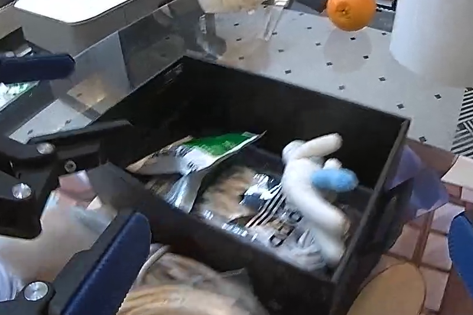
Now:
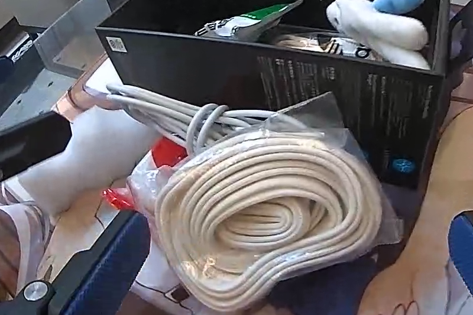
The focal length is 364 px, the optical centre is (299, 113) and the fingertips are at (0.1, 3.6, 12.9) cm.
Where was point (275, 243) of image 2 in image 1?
out of view
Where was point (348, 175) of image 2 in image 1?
out of view
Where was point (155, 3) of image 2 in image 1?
[134, 110]
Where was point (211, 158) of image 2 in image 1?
[146, 297]
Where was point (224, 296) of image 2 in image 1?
out of view
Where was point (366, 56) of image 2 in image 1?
[295, 224]
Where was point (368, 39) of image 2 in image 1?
[300, 210]
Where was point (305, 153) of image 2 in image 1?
out of view
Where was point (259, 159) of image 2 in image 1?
[180, 312]
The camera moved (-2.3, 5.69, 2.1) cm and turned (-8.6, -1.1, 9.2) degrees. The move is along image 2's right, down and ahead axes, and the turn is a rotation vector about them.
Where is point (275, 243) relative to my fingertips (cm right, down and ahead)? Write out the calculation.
Match in image 1: out of view, so can't triangulate
Estimated depth: about 12.6 cm
Right of the camera: about -0.9 cm
Down from the camera: about 4.7 cm
Offset = (right, down, depth) - fingertips = (-0.9, 4.7, 12.6) - (0.1, 3.6, 12.9) = (-1.0, 1.1, -0.3) cm
Would the fingertips close on that exact spot? yes
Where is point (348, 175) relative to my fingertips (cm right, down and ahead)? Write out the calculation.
Match in image 1: out of view, so can't triangulate
Estimated depth: about 12.5 cm
Right of the camera = (x - centre x) * depth / focal length = (348 - 299) * 12.5 / 364 = 1.7 cm
Down from the camera = (y - centre y) * depth / focal length = (175 - 113) * 12.5 / 364 = 2.1 cm
Offset = (right, down, depth) - fingertips = (1.7, 2.1, 12.5) - (0.1, 3.6, 12.9) = (1.6, -1.5, -0.4) cm
Would the fingertips close on that exact spot? maybe
